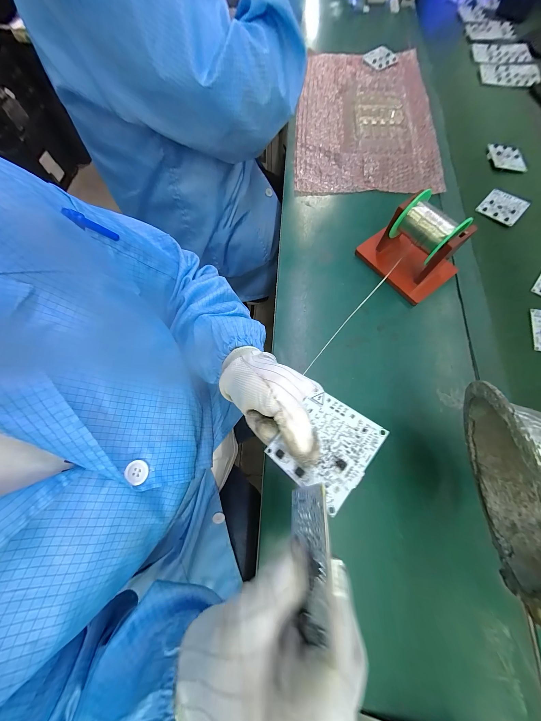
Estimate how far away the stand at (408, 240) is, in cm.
34.5
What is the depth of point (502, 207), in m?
0.42
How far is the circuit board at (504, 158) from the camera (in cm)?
46.7
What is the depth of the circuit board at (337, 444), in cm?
17.7
